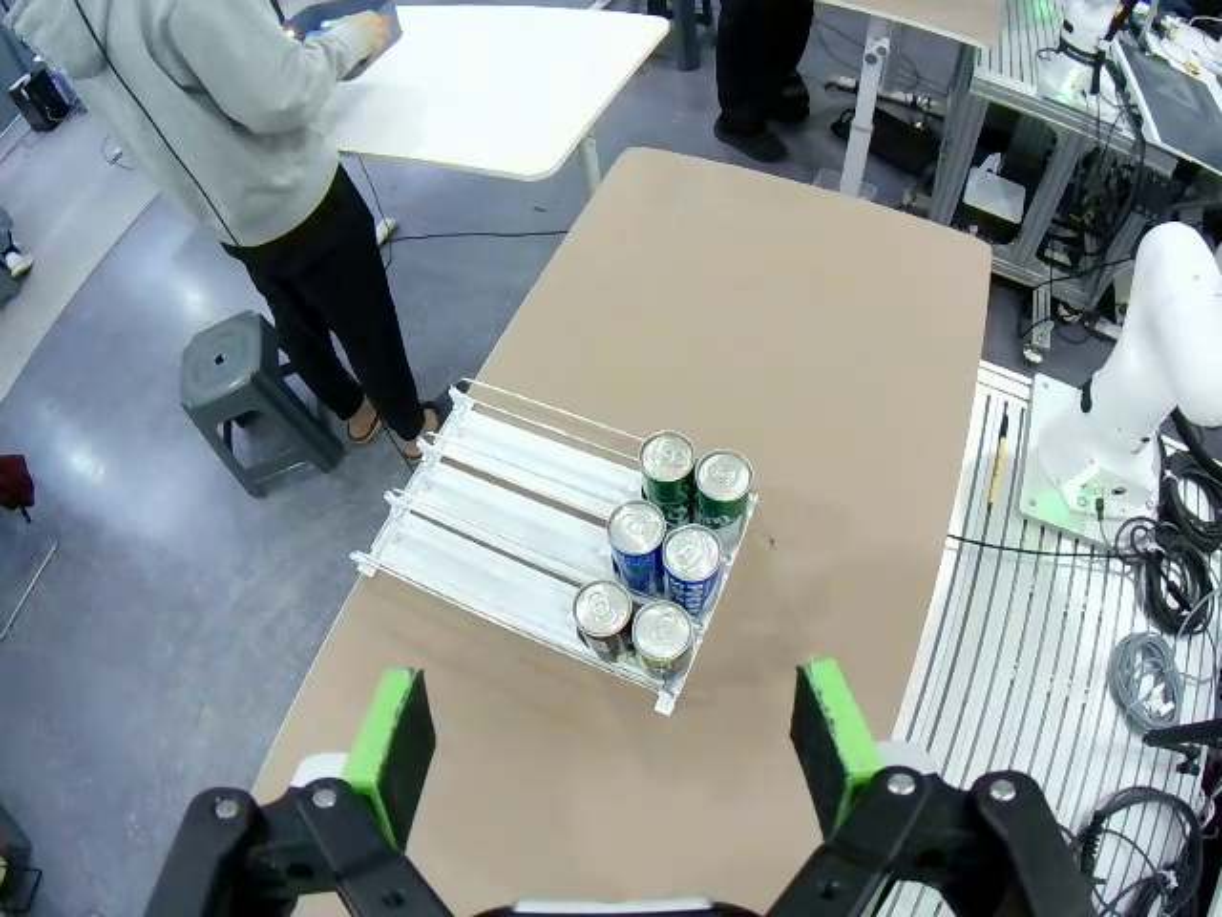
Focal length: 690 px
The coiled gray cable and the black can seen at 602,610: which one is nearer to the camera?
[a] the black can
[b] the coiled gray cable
a
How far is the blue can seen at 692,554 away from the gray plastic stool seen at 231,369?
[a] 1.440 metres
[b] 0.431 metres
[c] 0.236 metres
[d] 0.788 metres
a
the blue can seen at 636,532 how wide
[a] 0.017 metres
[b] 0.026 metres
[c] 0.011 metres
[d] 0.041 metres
d
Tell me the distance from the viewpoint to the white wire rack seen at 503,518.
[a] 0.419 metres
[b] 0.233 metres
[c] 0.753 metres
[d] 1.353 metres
c
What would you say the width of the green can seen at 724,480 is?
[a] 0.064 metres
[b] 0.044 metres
b
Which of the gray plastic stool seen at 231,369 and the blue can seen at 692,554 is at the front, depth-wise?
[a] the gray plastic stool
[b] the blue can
b
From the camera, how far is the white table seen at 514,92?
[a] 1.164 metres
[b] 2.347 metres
a
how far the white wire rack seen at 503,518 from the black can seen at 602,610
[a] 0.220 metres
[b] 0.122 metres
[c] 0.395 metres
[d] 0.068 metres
a
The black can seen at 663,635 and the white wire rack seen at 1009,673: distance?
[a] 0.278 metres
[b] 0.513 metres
b
